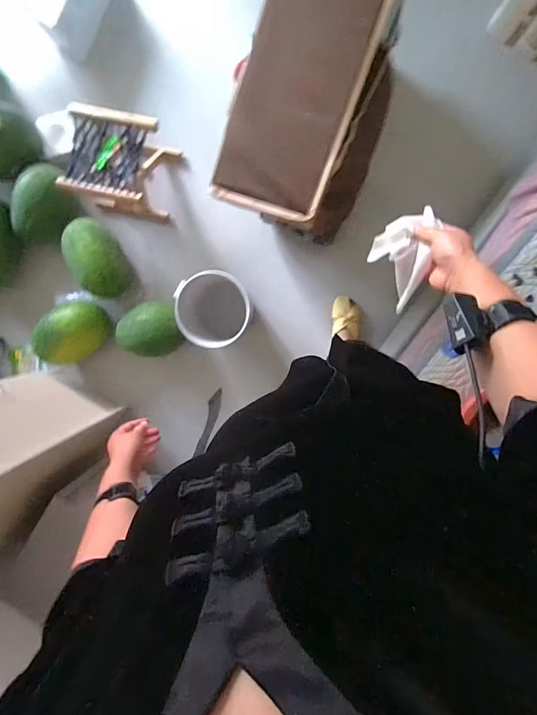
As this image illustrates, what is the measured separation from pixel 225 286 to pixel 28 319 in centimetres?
86.8

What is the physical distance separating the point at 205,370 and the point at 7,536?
75.8 cm

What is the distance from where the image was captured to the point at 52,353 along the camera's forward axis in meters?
1.311

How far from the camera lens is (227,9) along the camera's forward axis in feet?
4.539

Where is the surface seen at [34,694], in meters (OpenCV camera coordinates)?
(-0.165, 0.238, 0.268)

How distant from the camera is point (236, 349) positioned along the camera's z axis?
4.505 ft

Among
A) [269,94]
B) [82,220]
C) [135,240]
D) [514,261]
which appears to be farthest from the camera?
[135,240]

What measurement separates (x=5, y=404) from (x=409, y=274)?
1.226 metres

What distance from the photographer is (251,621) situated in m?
0.186

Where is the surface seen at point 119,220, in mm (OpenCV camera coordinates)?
(-532, -489, 1358)

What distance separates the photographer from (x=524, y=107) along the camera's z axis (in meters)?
1.324

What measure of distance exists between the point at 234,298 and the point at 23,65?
122.1cm

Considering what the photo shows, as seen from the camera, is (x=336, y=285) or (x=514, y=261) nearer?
(x=514, y=261)

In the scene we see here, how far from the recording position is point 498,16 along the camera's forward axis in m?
1.160

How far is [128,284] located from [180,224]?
0.984 feet

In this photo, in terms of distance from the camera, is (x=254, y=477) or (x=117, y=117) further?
(x=117, y=117)

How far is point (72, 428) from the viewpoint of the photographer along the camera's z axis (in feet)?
4.245

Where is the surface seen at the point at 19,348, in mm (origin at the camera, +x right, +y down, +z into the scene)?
(-1020, -38, 1551)

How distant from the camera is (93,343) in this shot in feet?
4.681

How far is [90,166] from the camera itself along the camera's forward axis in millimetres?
1203

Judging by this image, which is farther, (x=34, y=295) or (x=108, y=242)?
(x=34, y=295)

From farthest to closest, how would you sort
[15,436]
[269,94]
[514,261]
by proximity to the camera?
[15,436] → [514,261] → [269,94]

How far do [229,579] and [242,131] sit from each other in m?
0.773
